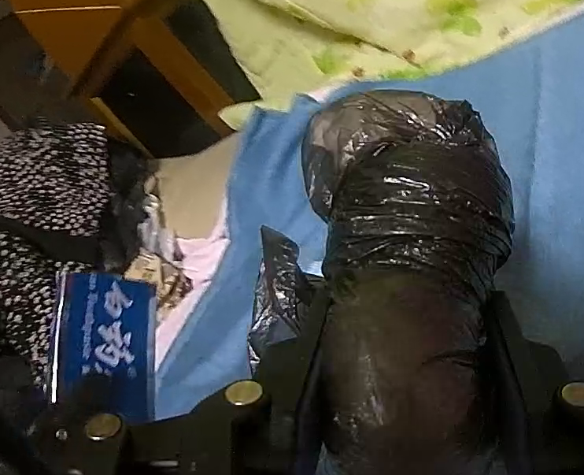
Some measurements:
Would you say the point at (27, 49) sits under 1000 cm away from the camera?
yes
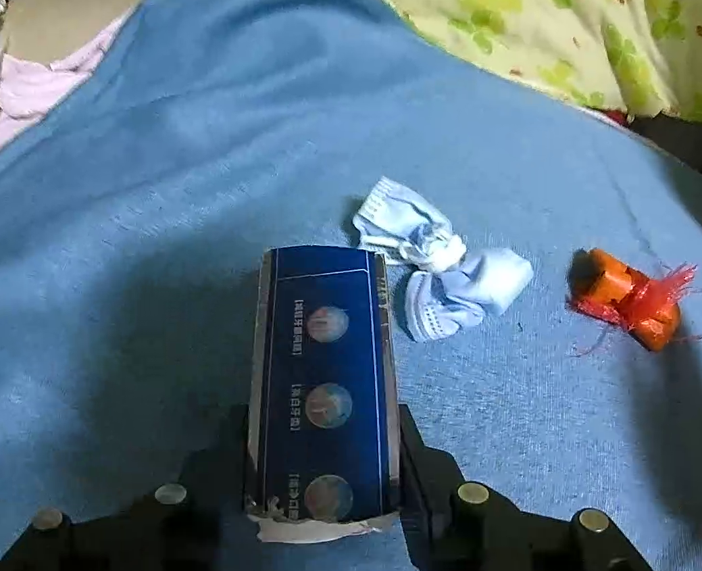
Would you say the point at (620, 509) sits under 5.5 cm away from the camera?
no
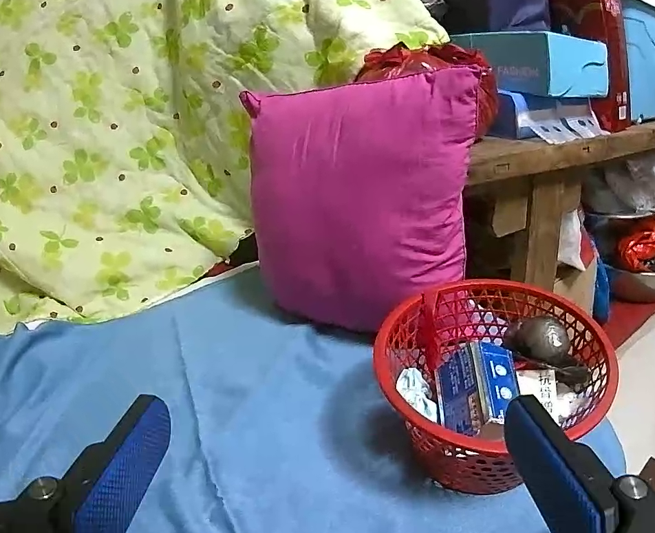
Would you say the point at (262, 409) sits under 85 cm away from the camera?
yes
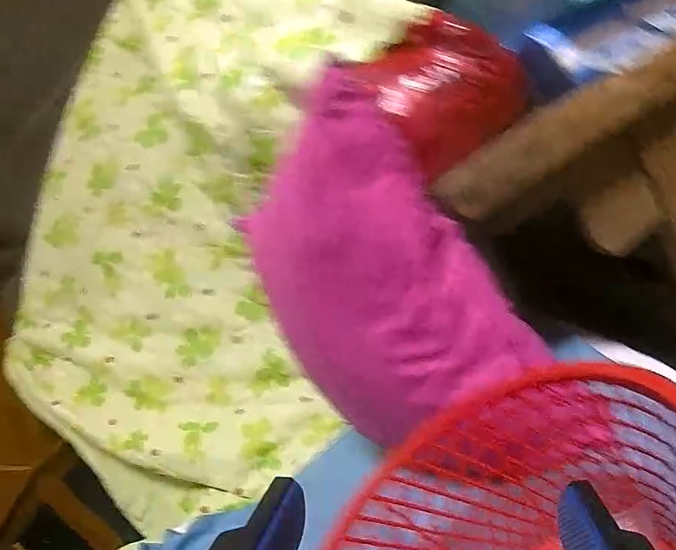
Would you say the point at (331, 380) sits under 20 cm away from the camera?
no
